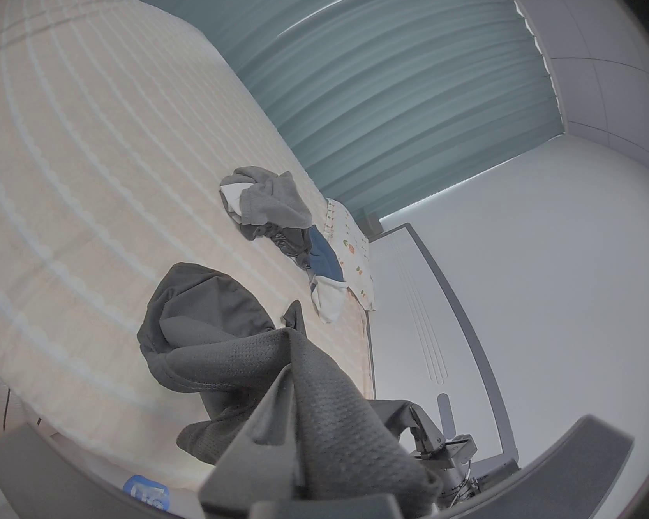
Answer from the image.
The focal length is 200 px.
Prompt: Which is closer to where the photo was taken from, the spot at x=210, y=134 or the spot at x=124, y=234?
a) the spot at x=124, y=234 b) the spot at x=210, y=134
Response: a

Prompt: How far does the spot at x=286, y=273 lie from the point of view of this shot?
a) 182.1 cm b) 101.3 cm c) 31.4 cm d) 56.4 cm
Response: d

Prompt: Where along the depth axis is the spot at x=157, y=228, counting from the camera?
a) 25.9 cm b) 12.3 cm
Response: a

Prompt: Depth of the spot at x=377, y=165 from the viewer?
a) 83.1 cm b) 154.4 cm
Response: b

